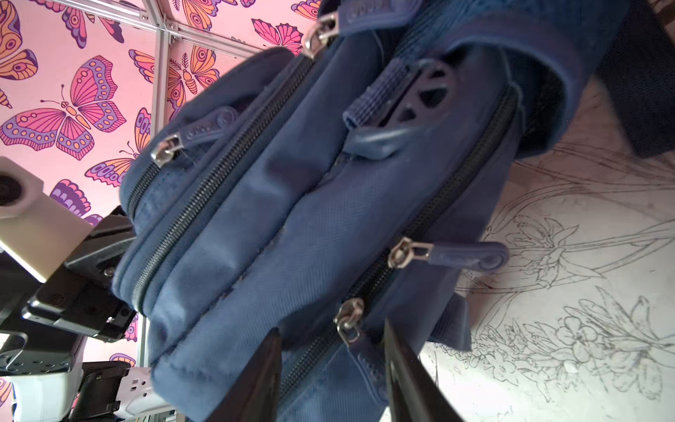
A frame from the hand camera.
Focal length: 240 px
Let me know the depth of the point at (175, 248). Give it in cm. Number only.
Answer: 11.2
Has the point at (49, 129) got more than 30 centimetres of space between it and the camera? Write 1 for yes and 0 for no.
Answer: 1
depth from camera for the point at (70, 303)
Give it in cm. Number only.
Answer: 17.2
